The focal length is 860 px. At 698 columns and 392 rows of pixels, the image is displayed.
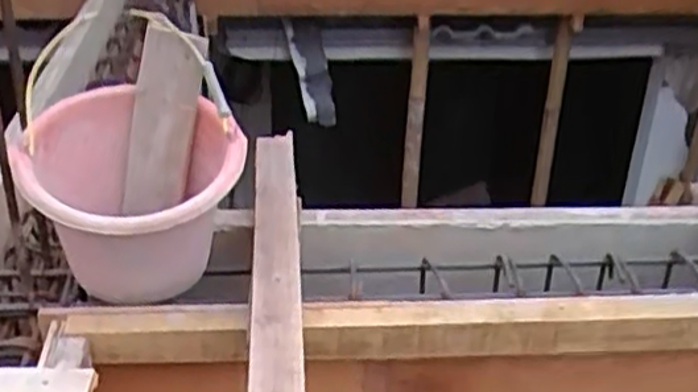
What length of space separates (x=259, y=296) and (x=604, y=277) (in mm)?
570

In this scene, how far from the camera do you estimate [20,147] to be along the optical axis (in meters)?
0.98

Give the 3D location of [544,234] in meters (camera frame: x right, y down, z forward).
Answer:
(0.287, 0.056, 1.274)

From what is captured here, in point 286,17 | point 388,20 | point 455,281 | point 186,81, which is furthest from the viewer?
point 388,20

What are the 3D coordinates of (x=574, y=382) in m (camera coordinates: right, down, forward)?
(0.303, 0.250, 1.161)

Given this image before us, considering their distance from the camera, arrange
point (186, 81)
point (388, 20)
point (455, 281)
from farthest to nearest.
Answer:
1. point (388, 20)
2. point (455, 281)
3. point (186, 81)

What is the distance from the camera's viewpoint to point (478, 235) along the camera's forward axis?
125.6cm

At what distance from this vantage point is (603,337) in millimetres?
1104

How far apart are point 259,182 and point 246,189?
0.04 metres

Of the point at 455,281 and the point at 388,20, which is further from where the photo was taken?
the point at 388,20

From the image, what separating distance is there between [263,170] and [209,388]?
0.33m

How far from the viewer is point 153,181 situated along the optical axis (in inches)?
43.00

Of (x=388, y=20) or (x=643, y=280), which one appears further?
(x=388, y=20)

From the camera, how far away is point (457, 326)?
3.514 feet

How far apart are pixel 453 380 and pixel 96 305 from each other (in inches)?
18.44

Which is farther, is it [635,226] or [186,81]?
[635,226]

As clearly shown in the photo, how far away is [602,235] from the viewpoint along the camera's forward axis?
1.29 m

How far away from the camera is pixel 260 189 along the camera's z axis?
4.077 ft

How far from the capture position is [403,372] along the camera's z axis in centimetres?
111.0

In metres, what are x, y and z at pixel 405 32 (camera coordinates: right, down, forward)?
(0.185, -0.534, 2.825)

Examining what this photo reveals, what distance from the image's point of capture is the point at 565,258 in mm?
1280

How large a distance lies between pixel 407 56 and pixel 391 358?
6.557 feet

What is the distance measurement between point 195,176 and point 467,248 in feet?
1.32
